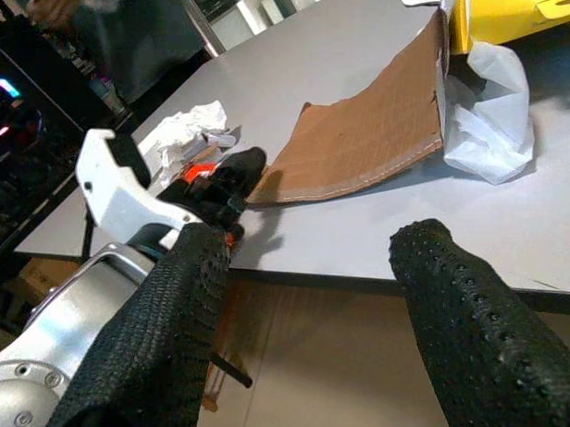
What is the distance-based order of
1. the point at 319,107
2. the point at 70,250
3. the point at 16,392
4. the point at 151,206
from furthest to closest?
the point at 70,250, the point at 319,107, the point at 151,206, the point at 16,392

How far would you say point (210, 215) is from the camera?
234 millimetres

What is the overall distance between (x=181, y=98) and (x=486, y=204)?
0.82m

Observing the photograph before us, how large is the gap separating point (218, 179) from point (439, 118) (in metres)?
0.14

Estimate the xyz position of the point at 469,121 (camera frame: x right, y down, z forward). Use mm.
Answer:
(100, -50, 201)

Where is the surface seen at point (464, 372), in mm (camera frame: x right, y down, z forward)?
(32, 28, 67)

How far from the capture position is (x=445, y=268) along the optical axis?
7.5 cm

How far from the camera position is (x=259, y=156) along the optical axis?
0.30 meters

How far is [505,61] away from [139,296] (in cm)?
18.3

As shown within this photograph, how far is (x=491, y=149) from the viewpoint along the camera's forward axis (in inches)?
7.43

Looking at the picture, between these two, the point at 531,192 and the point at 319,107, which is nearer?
the point at 531,192

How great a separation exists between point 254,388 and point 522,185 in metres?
0.94

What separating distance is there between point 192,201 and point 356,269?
4.38 inches

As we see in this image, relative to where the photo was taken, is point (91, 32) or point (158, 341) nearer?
point (158, 341)

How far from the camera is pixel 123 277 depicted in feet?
0.59

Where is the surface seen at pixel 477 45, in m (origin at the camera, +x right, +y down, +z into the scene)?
(0.092, -0.080, 0.176)

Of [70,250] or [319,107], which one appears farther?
[70,250]

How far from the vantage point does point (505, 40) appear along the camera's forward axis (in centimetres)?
18.4

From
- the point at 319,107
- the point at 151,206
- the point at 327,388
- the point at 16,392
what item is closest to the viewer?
the point at 16,392

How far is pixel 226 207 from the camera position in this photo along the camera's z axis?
242 millimetres

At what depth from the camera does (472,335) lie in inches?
2.55

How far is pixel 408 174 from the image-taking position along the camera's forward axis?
0.741 feet

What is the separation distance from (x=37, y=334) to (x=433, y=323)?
0.16 meters
